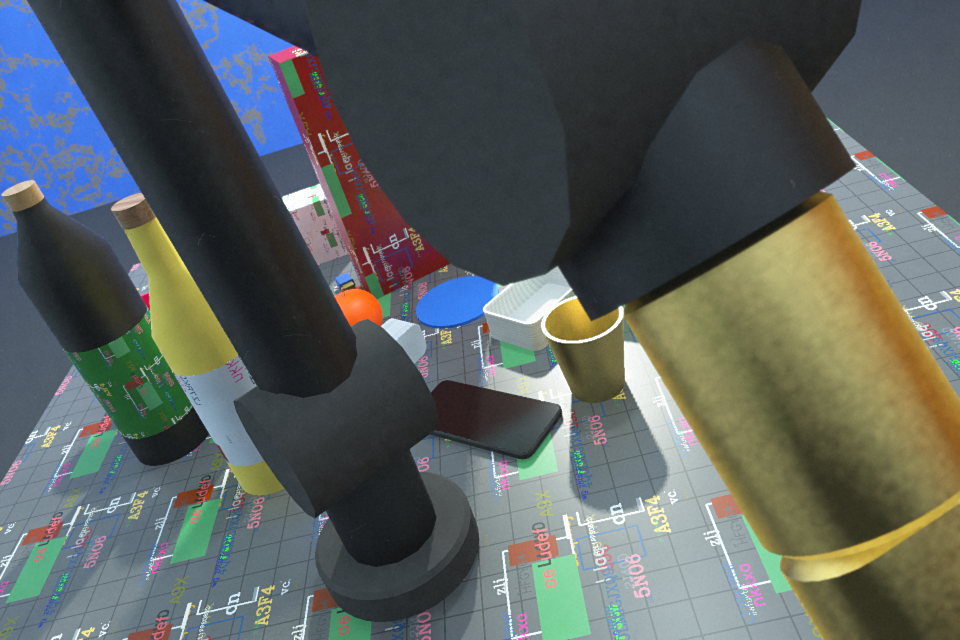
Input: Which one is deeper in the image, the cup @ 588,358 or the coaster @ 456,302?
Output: As for the coaster @ 456,302 and the cup @ 588,358, the farther away is the coaster.
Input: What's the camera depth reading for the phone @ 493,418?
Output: The phone @ 493,418 lies at roughly 77.9cm from the camera.
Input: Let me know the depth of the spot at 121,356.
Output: The estimated depth of the spot at 121,356 from the camera is 80.2cm.
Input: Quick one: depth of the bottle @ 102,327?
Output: Along the camera's viewing axis, the bottle @ 102,327 is 78.3cm out.
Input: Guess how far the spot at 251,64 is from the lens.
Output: The spot at 251,64 lies at roughly 350.1cm from the camera.
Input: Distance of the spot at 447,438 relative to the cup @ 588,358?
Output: As the crow flies, the cup @ 588,358 to the spot at 447,438 is 15.8cm.
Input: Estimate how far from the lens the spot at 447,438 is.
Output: The spot at 447,438 has a depth from the camera of 78.1cm.
